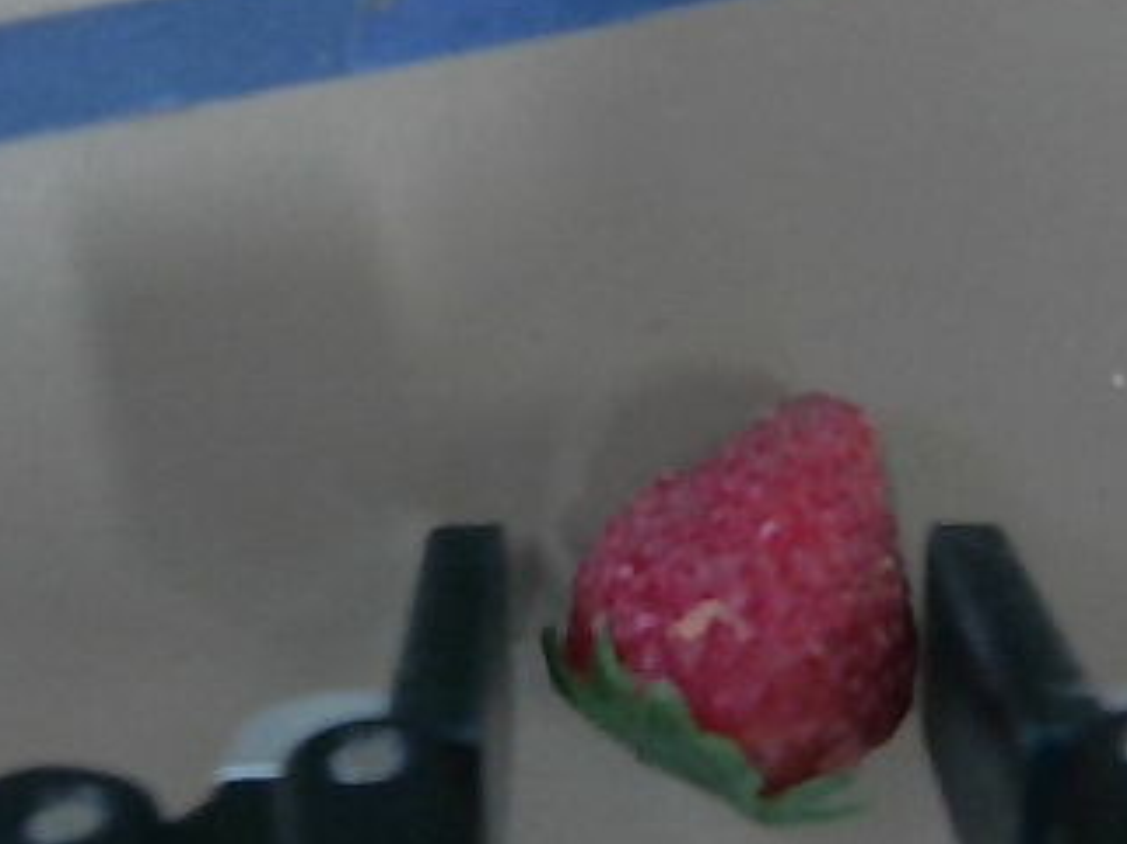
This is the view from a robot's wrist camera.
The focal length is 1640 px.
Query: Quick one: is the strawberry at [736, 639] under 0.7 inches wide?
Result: No.
